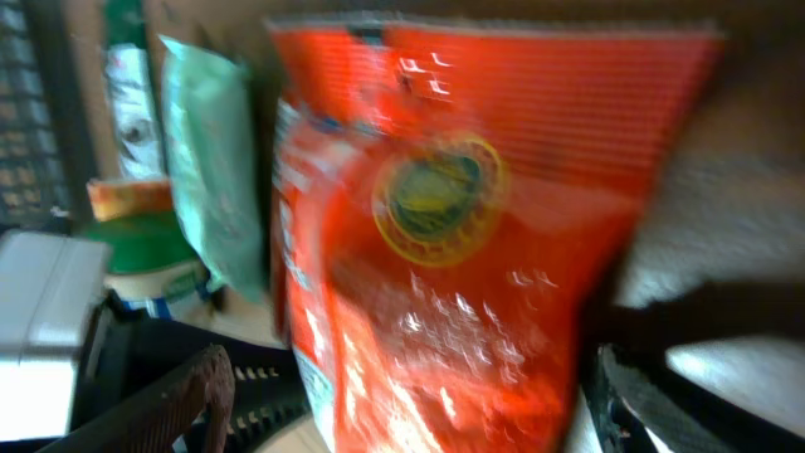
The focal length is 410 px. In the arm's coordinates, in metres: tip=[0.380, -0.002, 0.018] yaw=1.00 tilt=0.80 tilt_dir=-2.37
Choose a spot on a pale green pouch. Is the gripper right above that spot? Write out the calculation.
Pale green pouch: pixel (205, 101)
Spot straight below the gripper: (412, 365)
Gap right in the image ≈ -0.136 m
Gap up in the image ≈ 0.064 m
Image right, in the arm's axes = (cos(yaw), sin(yaw)) = (cos(1.00), sin(1.00)) = (0.540, 0.841)
Image up, in the arm's axes = (-sin(yaw), cos(yaw)) = (-0.841, 0.540)
Move = gap right × image right + gap up × image up = -0.136 × (0.540, 0.841) + 0.064 × (-0.841, 0.540) = (-0.127, -0.080) m
Goal = tip + move = (0.380, -0.002) + (-0.127, -0.080) = (0.253, -0.082) m
Length of the move = √((-0.127)² + (-0.080)²) = 0.150 m
Lined up (within 0.02 m)? 0.150 ≥ 0.02, so no
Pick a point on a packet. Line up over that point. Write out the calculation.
Packet: pixel (462, 227)
Spot straight below the gripper: (412, 365)
Gap right in the image ≈ 0.007 m
Gap up in the image ≈ 0.034 m
Image right, in the arm's axes = (cos(yaw), sin(yaw)) = (cos(1.00), sin(1.00)) = (0.540, 0.841)
Image up, in the arm's axes = (-sin(yaw), cos(yaw)) = (-0.841, 0.540)
Move = gap right × image right + gap up × image up = 0.007 × (0.540, 0.841) + 0.034 × (-0.841, 0.540) = (-0.025, 0.024) m
Goal = tip + move = (0.380, -0.002) + (-0.025, 0.024) = (0.355, 0.022) m
Length of the move = √((-0.025)² + 0.024²) = 0.035 m
Lined up already (within 0.02 m)? 0.035 ≥ 0.02, so no
